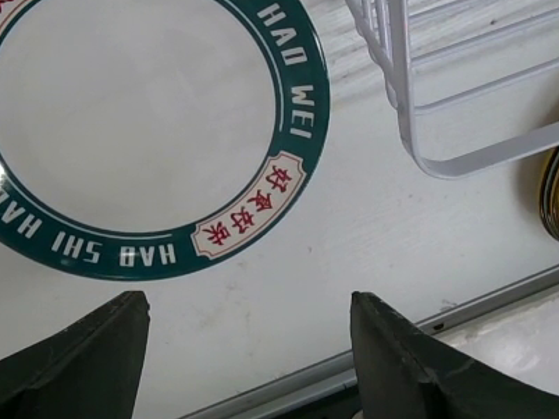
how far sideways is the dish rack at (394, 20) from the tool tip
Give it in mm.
right 40 mm
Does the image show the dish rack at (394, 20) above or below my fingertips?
above
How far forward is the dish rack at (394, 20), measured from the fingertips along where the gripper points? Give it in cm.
5.6 cm
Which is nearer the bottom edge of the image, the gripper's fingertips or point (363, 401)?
point (363, 401)
